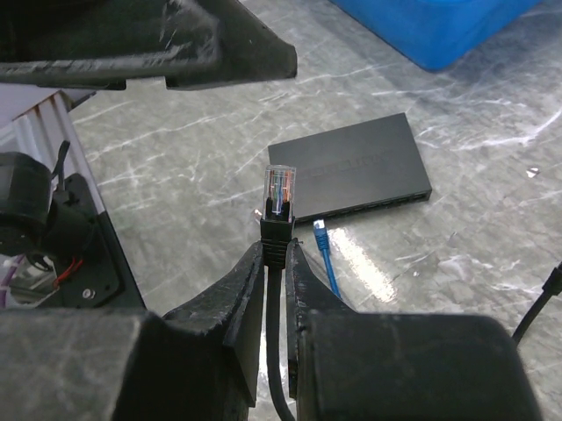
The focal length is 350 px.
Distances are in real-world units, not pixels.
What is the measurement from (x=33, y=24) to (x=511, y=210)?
15.09 inches

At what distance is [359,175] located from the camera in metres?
0.362

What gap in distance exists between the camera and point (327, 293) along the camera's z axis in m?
0.090

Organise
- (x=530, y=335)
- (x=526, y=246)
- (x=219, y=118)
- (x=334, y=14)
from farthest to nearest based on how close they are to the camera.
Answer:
(x=334, y=14), (x=219, y=118), (x=526, y=246), (x=530, y=335)

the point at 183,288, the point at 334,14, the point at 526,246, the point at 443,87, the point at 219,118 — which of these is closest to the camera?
the point at 526,246

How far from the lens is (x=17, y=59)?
0.373 ft

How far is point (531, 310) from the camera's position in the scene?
298 millimetres

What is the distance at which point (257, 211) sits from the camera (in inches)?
15.75

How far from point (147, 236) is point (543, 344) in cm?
41.7

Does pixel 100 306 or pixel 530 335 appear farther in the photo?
pixel 100 306

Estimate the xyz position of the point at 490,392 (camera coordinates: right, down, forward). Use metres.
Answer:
(0.018, 0.016, 0.030)

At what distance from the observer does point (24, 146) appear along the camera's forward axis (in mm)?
539

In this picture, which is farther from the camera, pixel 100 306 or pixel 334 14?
pixel 334 14

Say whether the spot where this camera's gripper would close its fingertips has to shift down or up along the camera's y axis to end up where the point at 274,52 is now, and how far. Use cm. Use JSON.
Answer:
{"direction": "up", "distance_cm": 9.3}

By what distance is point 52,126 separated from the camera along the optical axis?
0.545 m

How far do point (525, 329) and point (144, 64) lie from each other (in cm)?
34.4

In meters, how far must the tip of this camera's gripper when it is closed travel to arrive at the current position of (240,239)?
0.247

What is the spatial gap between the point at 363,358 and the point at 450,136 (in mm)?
406

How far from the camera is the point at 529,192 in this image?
1.117 ft

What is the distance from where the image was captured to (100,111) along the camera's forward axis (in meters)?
0.536

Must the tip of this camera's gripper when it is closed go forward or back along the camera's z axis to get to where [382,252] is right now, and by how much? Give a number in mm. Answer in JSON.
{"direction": "forward", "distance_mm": 200}

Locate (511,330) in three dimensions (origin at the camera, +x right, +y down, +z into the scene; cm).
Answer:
(19.4, 10.6, 29.6)

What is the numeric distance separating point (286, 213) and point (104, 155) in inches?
17.71

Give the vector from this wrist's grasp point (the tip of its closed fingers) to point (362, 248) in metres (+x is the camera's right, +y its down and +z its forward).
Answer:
(0.082, 0.023, 0.206)

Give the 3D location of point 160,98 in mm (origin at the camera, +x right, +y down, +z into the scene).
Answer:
(-191, -165, 517)

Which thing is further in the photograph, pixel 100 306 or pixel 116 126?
pixel 116 126

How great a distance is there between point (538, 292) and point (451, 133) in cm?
18.3
